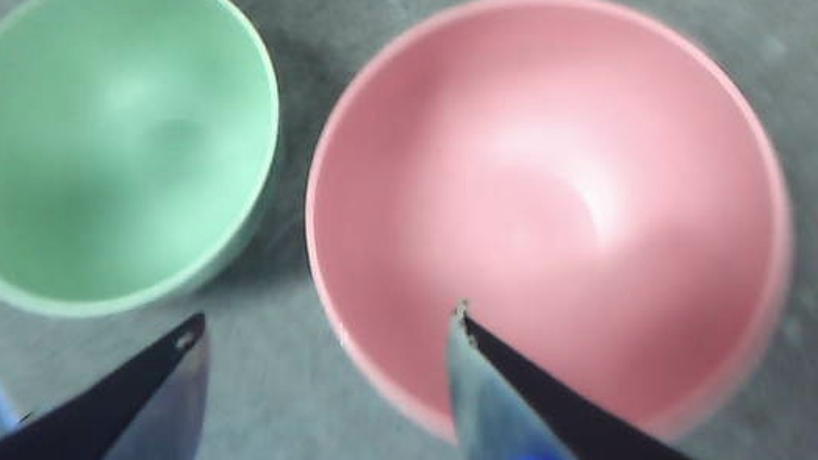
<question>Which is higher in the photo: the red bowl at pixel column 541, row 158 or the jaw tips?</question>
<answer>The red bowl at pixel column 541, row 158</answer>
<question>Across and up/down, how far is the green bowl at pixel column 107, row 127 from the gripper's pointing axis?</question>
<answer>Left by 0.111 m / down by 0.024 m</answer>
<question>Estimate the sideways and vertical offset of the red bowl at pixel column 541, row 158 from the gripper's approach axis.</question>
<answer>Right by 0.091 m / down by 0.022 m</answer>
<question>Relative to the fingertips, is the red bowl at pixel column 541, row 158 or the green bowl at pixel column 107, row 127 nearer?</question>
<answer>The red bowl</answer>
